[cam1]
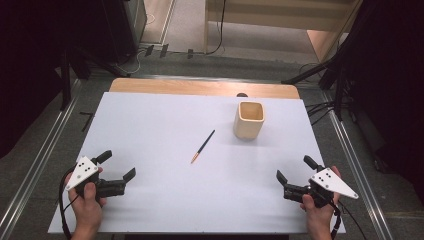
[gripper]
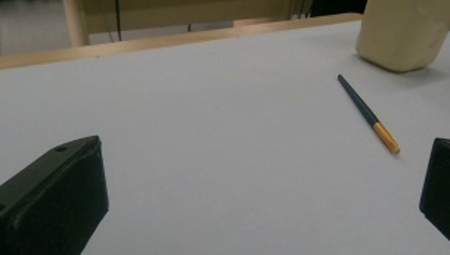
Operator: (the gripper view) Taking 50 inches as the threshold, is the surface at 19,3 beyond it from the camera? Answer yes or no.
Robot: Yes
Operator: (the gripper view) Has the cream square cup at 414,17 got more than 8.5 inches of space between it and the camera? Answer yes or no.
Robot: Yes
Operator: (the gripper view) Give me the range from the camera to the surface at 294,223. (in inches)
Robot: Looks like 7.6 inches.
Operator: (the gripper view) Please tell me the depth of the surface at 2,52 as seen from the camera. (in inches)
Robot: Looks like 80.6 inches.
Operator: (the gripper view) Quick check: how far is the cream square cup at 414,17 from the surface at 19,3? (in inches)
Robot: ~138.6 inches
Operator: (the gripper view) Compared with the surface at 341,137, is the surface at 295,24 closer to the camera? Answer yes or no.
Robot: No
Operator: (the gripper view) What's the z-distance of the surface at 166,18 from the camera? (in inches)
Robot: I'd estimate 62.6 inches.
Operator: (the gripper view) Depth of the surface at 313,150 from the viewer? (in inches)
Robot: It's roughly 10.0 inches from the lens.
